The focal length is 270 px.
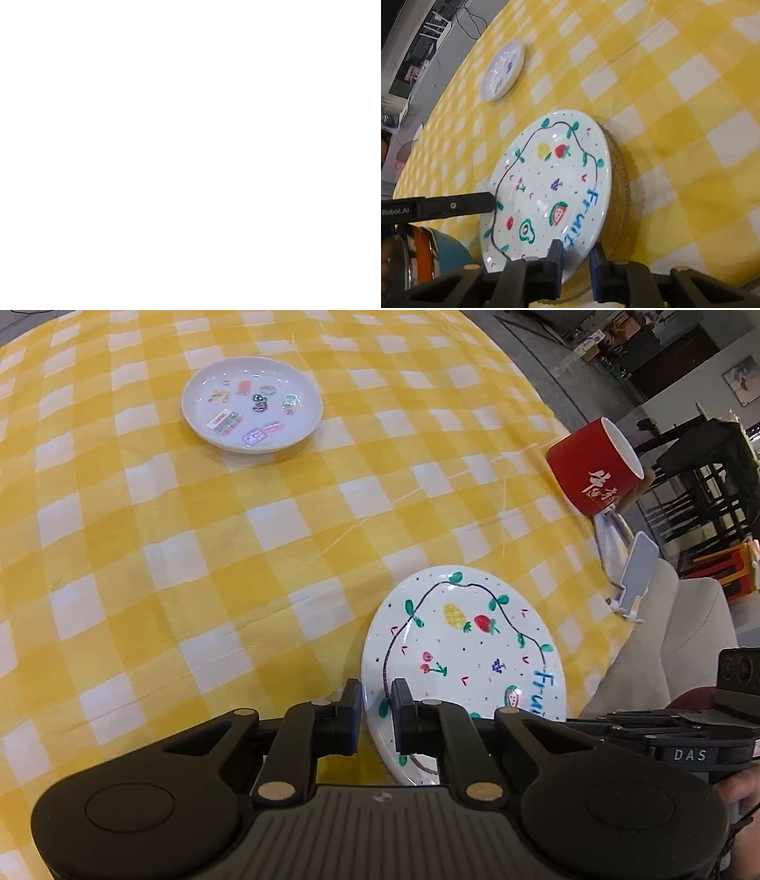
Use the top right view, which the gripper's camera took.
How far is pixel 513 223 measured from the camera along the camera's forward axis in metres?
0.186

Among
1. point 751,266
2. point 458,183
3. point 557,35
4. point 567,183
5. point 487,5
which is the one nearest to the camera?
point 751,266

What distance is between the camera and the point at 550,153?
0.605 feet

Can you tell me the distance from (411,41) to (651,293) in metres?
2.254

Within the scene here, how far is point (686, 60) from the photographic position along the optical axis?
7.12 inches

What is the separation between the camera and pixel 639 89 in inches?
8.05

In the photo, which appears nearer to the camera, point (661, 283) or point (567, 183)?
point (661, 283)

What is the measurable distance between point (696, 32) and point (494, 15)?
170.1cm

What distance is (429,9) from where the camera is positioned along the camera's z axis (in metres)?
1.595

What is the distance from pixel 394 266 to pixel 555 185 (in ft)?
0.568

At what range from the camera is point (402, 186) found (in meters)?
0.746

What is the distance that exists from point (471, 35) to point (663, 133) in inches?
70.46

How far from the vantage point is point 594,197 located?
142mm

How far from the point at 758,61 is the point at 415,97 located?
2.177 metres

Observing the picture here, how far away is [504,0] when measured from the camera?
1.504 meters

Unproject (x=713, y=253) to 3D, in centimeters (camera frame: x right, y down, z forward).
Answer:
(7.9, 5.3, 13.0)

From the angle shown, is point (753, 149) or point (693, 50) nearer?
point (753, 149)

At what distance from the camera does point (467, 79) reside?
1.711ft

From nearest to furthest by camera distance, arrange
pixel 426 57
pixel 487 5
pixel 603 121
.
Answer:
pixel 603 121 < pixel 487 5 < pixel 426 57

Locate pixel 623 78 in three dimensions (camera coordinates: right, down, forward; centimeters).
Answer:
(4.3, -6.3, 22.0)

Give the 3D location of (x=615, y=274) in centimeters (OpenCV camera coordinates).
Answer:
(1.6, 4.3, 9.2)

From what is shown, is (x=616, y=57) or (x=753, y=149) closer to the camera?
(x=753, y=149)

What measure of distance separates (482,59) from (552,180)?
1.332 ft
